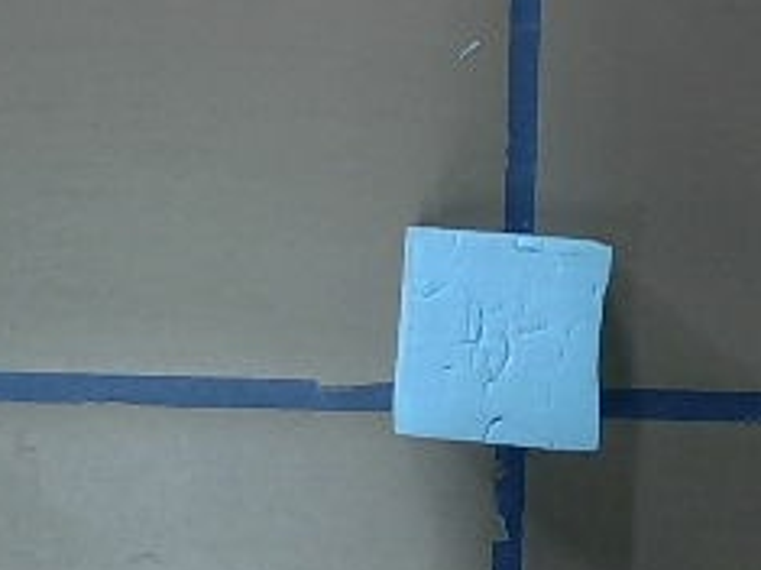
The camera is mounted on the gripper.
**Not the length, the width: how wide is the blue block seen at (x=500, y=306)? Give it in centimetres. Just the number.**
5.6

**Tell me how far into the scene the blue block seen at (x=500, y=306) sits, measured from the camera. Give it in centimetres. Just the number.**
42.8

